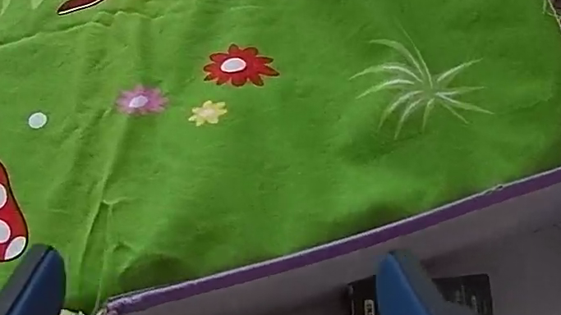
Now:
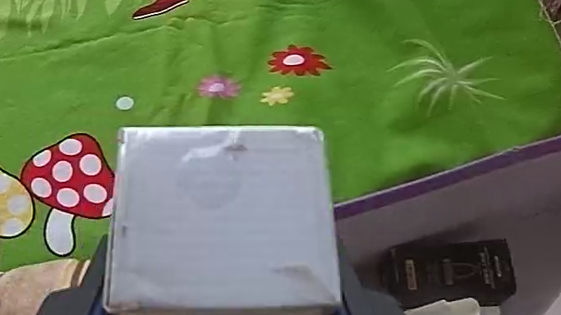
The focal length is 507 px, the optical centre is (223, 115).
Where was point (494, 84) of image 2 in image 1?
[480, 94]
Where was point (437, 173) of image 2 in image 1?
[405, 218]
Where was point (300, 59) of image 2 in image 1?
[241, 63]
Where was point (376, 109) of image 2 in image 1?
[330, 129]
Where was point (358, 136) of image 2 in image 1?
[303, 166]
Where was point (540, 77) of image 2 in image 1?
[538, 84]
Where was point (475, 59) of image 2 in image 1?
[459, 62]
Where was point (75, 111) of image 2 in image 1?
out of view
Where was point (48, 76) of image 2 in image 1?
out of view
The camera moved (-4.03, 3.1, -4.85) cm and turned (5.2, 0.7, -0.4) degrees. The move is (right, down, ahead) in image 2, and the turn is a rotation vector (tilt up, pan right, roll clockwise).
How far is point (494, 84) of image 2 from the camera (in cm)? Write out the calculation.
Same point in image 1: (480, 94)
Lens distortion: too large to triangulate
Estimated depth ≈ 28.4 cm
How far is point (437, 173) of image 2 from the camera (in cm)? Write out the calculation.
Same point in image 1: (405, 218)
Lens distortion: too large to triangulate
Estimated depth ≈ 24.5 cm
